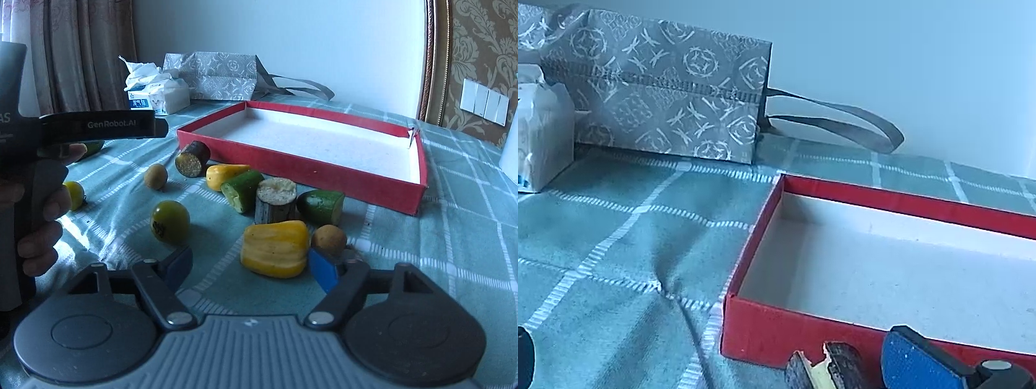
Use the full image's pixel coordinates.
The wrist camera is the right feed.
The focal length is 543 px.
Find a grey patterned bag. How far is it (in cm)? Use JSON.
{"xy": [658, 97], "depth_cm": 50.7}
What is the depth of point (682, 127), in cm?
50.2
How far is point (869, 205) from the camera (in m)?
0.397
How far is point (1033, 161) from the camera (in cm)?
70.8
